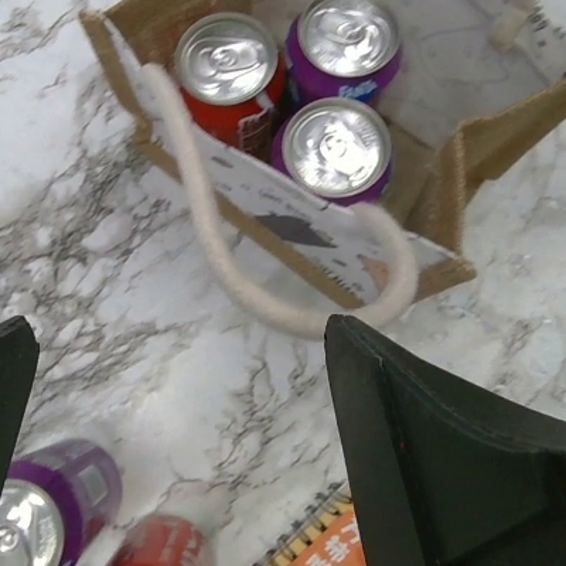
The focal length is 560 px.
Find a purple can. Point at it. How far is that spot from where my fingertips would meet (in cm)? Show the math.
Where the fingertips would meet: pixel (179, 328), depth ~ 14.9 cm
Purple can: pixel (344, 43), depth ~ 29.4 cm
Forward = object depth - fingertip depth = 29.4 - 14.9 = 14.5 cm
Right of the fingertips ~ 8.1 cm
Down from the fingertips ~ -13.3 cm
Distance = sqrt(forward**2 + right**2 + down**2) = sqrt(14.5**2 + 8.1**2 + (-13.3)**2) = 21.3 cm
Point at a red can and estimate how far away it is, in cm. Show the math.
Location: (231, 67)
Opposite edges: (176, 65), (282, 94)
Apparent size = sqrt((282 - 176)**2 + (94 - 65)**2) = 110 px
True size ~ 6.0 cm
Depth = focal length * true size / apparent size = 560 * 6.0 / 110 = 30.5 cm
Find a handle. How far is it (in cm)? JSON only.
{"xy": [306, 323], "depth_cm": 17.1}
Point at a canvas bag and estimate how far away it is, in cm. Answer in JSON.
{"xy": [476, 96], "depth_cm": 31.8}
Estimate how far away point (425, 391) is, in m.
0.09
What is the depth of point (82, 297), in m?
0.39
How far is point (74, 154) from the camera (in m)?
0.41
